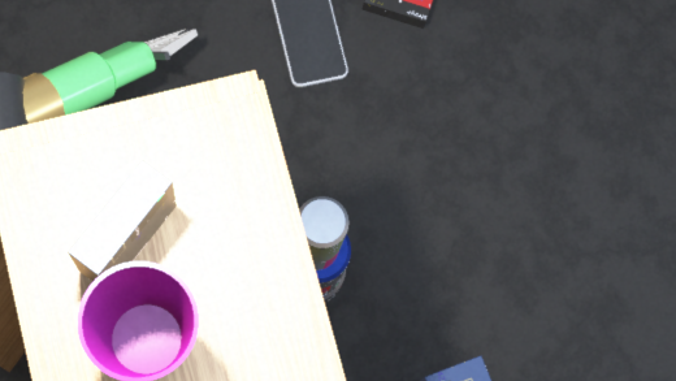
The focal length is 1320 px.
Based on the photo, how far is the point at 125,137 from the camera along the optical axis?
978mm

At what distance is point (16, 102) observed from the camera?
4.366 ft

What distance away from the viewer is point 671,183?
1.650 m

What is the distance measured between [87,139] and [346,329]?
0.662m

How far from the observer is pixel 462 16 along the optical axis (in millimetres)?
1682

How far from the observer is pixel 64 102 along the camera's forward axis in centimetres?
137.2

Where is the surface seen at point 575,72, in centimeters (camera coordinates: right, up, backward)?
(30.1, 15.0, -167.6)

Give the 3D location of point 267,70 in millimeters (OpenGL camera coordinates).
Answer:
(-89, 150, -1643)

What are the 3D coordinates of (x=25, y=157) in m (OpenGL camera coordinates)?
(-0.232, 0.024, -0.968)

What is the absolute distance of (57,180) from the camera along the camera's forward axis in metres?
0.966

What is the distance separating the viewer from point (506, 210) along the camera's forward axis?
1.625m

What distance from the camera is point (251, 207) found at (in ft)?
3.193

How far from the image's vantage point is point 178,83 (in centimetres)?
163.0

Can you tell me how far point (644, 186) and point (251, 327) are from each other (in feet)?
2.723
